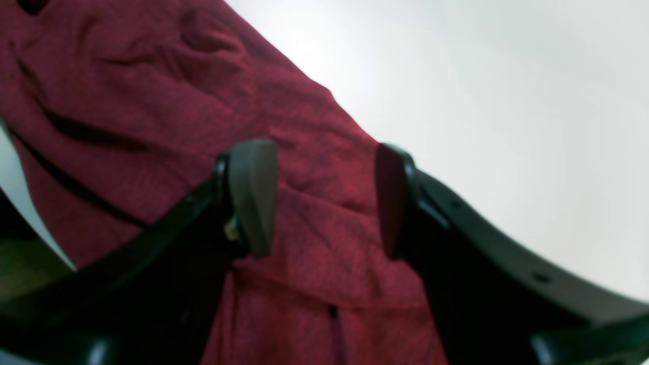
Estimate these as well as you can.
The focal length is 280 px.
Question: Is the spot at (563, 182) more distant from the camera than 40 cm?
Answer: No

Question: Which object has the greater depth, the spot at (137, 140) or the spot at (519, 80)?
Answer: The spot at (519, 80)

Question: Compute the depth of the spot at (614, 261) in camera coordinates. I need it in centimeters.
Answer: About 18.5 cm

Question: Tell me which of the spot at (122, 172) and the spot at (640, 157) sits nearer to the lens.
Answer: The spot at (122, 172)

Question: how far away is the spot at (465, 129) from the camera in this shot
I need it in centimeters.
Answer: About 19.4 cm

